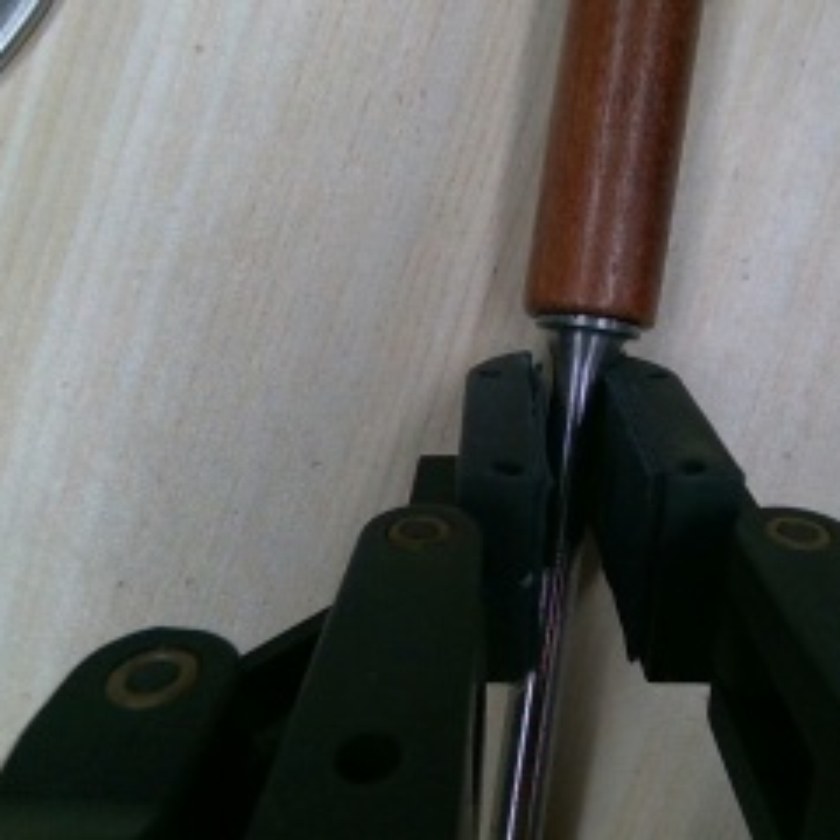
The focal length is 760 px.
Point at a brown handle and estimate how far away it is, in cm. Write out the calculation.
Pixel: (614, 141)
Endpoints: (546, 147), (678, 166)
Size in the image = √((678 - 546)² + (166 - 147)²) = 133 px
Physical size ≈ 1.6 cm
Depth = focal length × physical size / size in the image = 760 × 1.6 / 133 = 9.1 cm
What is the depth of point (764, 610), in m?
0.067
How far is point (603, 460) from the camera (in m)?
0.093
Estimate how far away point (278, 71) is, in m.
0.109
